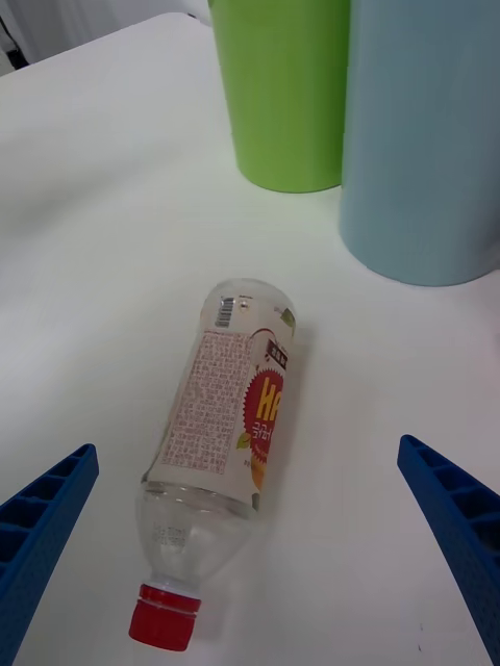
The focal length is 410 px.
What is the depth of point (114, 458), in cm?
29.0
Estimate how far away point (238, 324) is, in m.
0.260
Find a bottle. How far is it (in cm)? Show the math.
Position in the image: (205, 482)
Opposite edges: (150, 643), (269, 285)
Span in pixels = √((269 - 150)² + (643 - 285)²) = 377 px
Real span ≈ 20.8 cm
Distance from the camera = focal length × real span / span in pixels = 410 × 20.8 / 377 = 22.6 cm
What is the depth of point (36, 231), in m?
0.445
